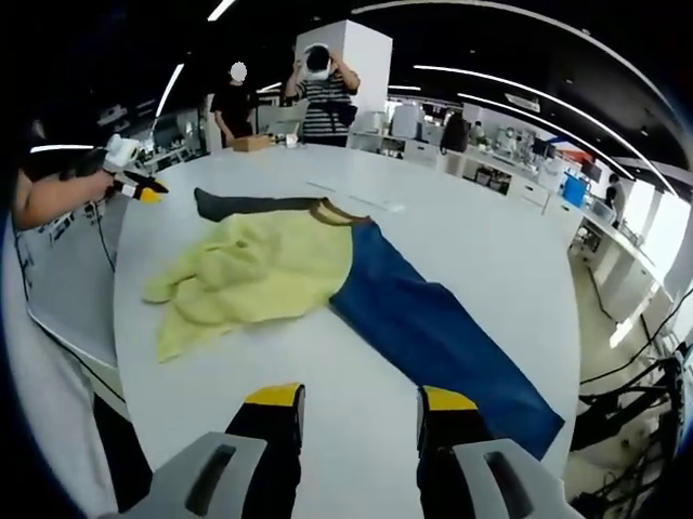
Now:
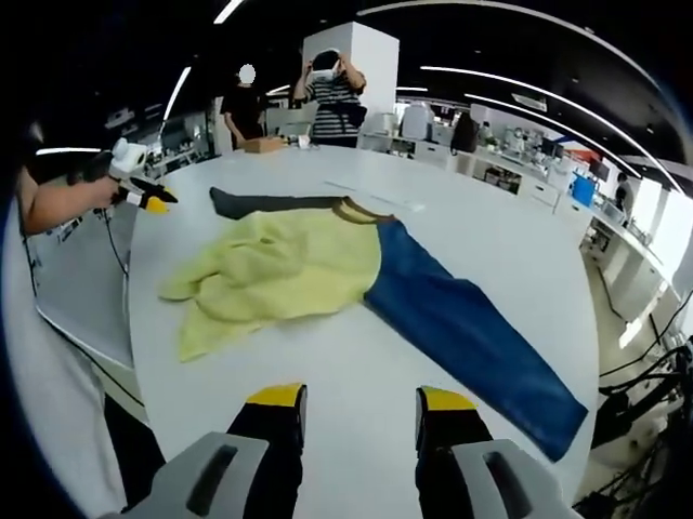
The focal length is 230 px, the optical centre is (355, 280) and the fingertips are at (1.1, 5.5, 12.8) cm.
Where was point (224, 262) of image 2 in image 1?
[200, 265]
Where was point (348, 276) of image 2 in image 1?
[317, 279]
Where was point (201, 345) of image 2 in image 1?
[177, 347]
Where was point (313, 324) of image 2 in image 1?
[280, 328]
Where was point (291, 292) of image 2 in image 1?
[261, 296]
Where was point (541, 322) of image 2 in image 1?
[518, 327]
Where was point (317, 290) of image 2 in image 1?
[287, 293]
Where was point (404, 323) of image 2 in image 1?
[367, 327]
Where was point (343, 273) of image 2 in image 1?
[313, 276]
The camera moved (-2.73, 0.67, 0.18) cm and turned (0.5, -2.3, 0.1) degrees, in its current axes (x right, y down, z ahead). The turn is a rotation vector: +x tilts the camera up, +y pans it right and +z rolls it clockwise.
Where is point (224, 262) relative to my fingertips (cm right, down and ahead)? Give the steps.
In image 1: (200, 265)
Lens distortion: too large to triangulate
Depth by eye ≈ 26.3 cm
Right of the camera ≈ -16.9 cm
Down from the camera ≈ -2.4 cm
From the fingertips = (right, down, depth) - fingertips = (-16.9, -2.4, 26.3) - (1.1, 5.5, 12.8) = (-18.0, -7.9, 13.5) cm
Between the fingers? no
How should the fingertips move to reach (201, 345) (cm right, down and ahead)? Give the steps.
In image 1: (177, 347)
Lens distortion: too large to triangulate
Depth by eye ≈ 19.7 cm
Right of the camera ≈ -16.3 cm
Down from the camera ≈ 6.9 cm
From the fingertips = (right, down, depth) - fingertips = (-16.3, 6.9, 19.7) - (1.1, 5.5, 12.8) = (-17.4, 1.4, 6.9) cm
Between the fingers? no
